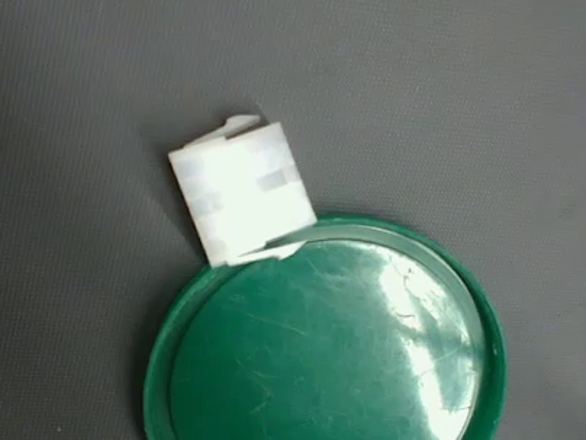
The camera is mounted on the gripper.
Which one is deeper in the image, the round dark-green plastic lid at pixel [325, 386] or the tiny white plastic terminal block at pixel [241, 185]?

the round dark-green plastic lid

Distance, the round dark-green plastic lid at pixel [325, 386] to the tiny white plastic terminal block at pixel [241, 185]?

5.7 cm

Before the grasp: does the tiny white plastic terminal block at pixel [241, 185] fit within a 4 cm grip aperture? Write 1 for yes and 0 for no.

1

